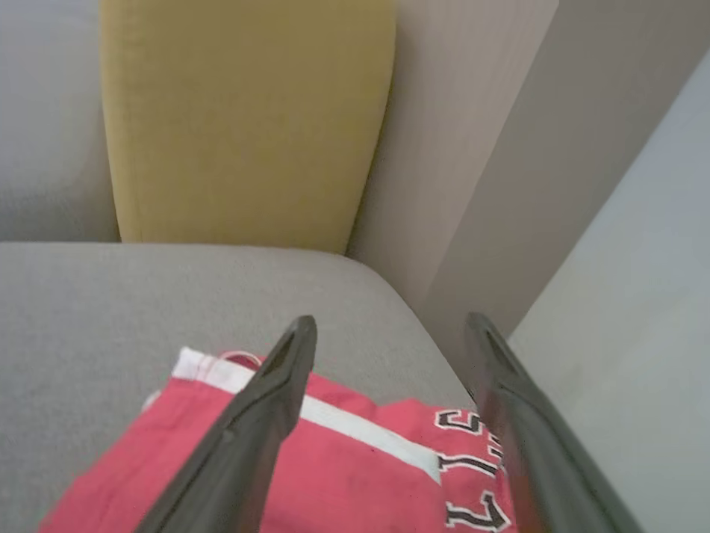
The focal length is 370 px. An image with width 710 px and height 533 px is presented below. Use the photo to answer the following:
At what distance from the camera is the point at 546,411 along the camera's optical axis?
0.068m

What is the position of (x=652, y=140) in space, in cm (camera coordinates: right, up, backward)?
(37.6, 16.1, -44.3)

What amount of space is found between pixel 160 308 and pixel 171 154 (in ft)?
0.631

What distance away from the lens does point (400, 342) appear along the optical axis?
1.150 feet

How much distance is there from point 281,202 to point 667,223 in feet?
1.601

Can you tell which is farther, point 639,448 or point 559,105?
point 639,448

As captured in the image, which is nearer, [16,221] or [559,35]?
[559,35]

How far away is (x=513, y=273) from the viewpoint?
0.501 meters

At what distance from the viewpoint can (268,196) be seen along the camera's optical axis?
468mm

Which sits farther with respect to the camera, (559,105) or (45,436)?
(559,105)

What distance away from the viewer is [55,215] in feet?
1.504

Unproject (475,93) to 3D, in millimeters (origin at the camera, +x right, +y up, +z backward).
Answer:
(123, 177, -380)

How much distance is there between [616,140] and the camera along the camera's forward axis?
408 millimetres

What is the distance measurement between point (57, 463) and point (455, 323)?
44.5cm

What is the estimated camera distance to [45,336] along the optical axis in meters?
0.247

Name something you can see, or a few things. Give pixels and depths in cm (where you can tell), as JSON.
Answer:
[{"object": "yellow cushion", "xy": [243, 118], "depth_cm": 40.6}, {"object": "red jersey", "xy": [362, 484]}]

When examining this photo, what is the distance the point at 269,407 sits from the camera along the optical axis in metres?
0.077

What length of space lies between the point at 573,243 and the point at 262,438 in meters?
0.563
